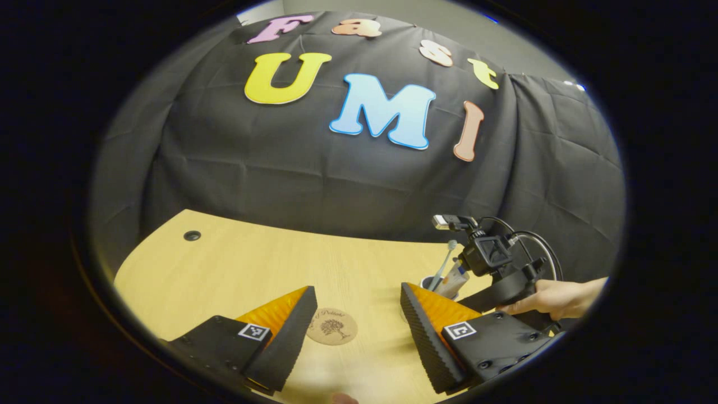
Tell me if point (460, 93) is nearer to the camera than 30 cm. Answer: no
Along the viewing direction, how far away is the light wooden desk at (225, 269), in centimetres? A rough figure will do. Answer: ~33 cm
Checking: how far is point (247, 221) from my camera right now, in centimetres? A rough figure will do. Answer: ~72 cm
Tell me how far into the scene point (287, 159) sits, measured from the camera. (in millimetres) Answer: ~662 mm
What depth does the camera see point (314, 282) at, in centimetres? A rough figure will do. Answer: ~40 cm
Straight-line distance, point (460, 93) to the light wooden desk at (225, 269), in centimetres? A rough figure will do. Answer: ~123 cm
